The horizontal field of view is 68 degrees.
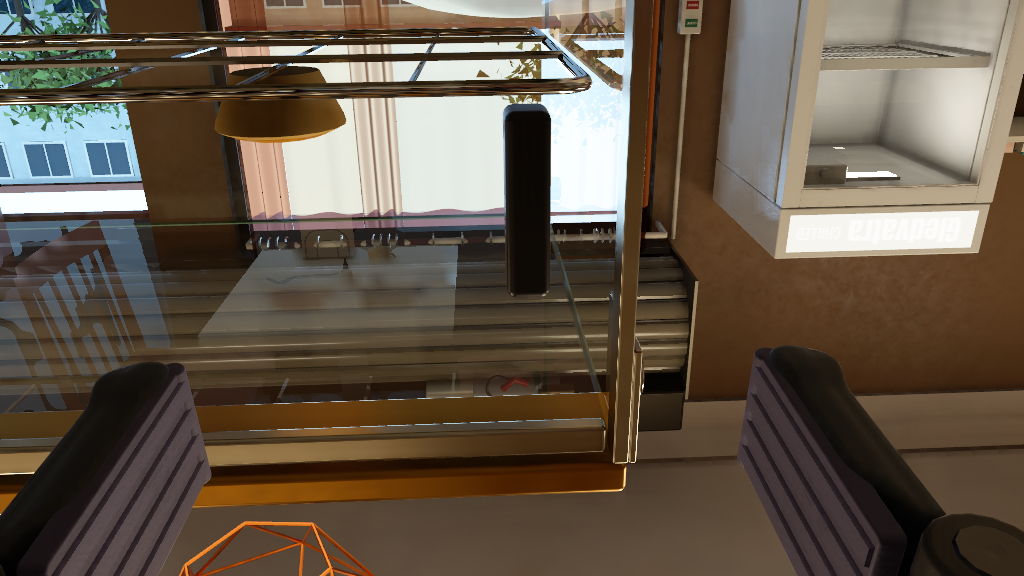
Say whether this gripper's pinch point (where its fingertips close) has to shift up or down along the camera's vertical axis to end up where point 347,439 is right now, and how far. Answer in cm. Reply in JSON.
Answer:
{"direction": "down", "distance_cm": 3.4}

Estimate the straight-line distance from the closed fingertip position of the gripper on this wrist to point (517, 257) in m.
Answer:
0.108

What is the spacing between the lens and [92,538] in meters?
0.097

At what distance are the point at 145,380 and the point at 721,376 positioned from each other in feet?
10.096

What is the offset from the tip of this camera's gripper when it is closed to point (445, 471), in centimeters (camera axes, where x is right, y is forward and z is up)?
(-1.8, 14.9, -4.7)

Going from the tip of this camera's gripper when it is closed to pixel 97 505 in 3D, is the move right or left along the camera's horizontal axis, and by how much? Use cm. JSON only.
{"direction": "left", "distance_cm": 4.8}

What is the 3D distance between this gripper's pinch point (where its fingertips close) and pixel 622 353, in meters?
0.140

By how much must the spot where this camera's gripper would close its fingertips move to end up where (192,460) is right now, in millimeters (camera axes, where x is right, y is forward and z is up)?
(-48, -6, -8)

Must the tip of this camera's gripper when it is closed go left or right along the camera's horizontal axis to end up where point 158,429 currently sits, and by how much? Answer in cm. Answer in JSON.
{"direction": "left", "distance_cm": 4.8}

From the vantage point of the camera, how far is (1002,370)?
10.145 ft

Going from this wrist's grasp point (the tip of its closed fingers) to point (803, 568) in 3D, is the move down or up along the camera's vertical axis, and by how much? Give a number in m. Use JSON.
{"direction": "down", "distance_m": 0.020}

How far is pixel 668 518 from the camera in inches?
106.85

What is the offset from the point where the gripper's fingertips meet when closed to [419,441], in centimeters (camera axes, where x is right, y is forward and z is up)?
(-2.8, 14.7, -3.6)

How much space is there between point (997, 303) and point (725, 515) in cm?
139.0

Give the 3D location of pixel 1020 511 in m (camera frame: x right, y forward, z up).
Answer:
(1.833, 2.724, -0.806)

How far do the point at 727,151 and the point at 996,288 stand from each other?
131.3 centimetres

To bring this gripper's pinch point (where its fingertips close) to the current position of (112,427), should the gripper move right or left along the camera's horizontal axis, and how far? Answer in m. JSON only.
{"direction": "left", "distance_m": 0.052}

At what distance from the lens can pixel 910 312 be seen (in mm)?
2969

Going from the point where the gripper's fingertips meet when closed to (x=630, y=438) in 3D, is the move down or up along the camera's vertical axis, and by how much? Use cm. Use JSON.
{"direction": "down", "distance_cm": 3.4}

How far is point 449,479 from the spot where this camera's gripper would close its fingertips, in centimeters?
15.9
